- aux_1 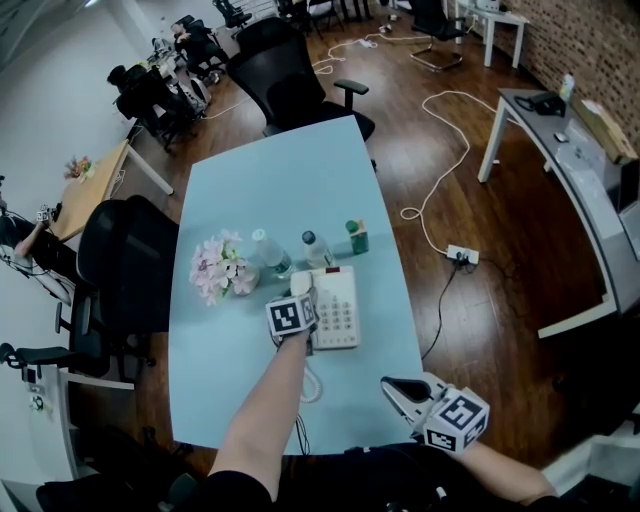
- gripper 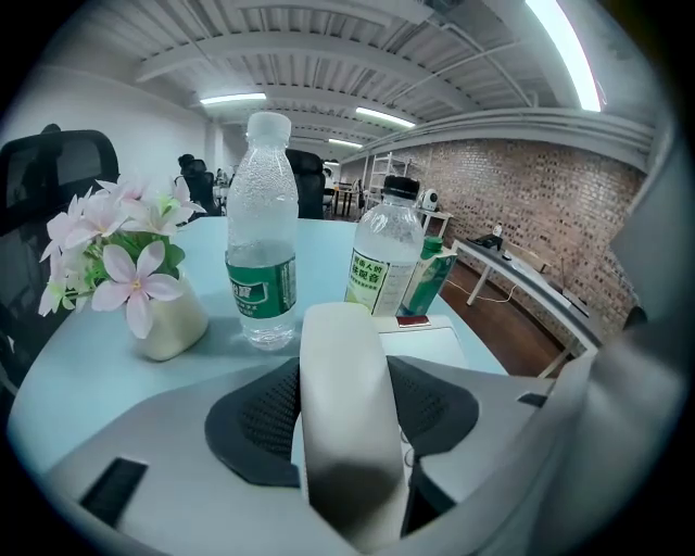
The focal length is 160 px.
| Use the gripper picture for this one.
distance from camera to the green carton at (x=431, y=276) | 218 mm |
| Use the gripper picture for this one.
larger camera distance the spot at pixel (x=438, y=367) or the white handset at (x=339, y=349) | The white handset at (x=339, y=349) |
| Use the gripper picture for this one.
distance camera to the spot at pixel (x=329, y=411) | 70 mm |
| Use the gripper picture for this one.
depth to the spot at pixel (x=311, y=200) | 1153 mm |
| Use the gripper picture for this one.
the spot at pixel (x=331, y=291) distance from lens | 296 mm |
